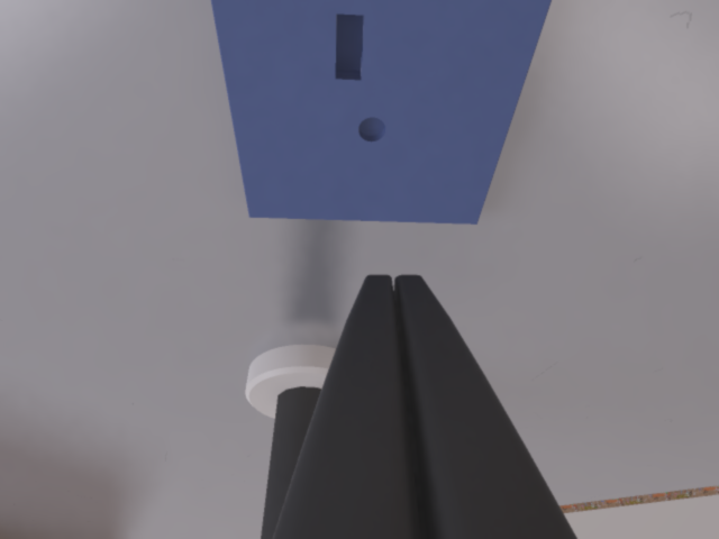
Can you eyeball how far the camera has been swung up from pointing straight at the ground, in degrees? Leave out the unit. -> 48
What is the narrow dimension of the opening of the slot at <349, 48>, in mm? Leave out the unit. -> 9
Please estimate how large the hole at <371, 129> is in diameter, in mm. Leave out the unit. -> 11
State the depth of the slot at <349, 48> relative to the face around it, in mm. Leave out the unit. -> 8
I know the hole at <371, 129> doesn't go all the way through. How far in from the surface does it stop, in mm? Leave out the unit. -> 4
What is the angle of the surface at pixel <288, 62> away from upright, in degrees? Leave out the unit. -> 90
